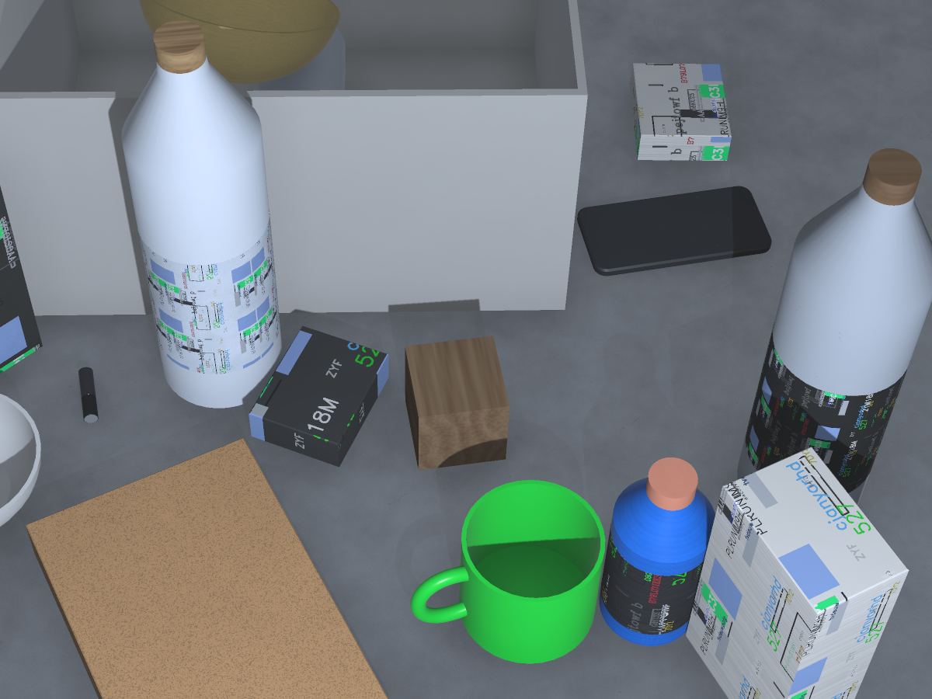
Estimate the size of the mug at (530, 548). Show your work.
Actual size ≈ 11.7 cm
Opposite edges: (483, 648), (560, 486)
Apparent size = sqrt((560 - 483)^2 + (648 - 486)^2) = 179 px
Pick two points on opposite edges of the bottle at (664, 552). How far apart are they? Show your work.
Actual size ≈ 6.0 cm
Opposite edges: (608, 539), (703, 562)
Apparent size = sqrt((703 - 608)^2 + (562 - 539)^2) = 98 px
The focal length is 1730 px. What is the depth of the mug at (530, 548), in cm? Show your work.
Distance = focal length * actual size / apparent size = 1730 * 11.7 / 179 = 113.1 cm
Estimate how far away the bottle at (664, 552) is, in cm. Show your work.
Distance = focal length * actual size / apparent size = 1730 * 6.0 / 98 = 105.9 cm
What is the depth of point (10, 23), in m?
1.207
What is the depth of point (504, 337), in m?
1.298
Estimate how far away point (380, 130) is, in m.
1.163
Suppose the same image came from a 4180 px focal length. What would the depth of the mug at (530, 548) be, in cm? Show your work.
Distance = focal length * actual size / apparent size = 4180 * 11.7 / 179 = 273.2 cm
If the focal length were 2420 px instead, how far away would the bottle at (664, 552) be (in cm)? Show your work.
Distance = focal length * actual size / apparent size = 2420 * 6.0 / 98 = 148.2 cm
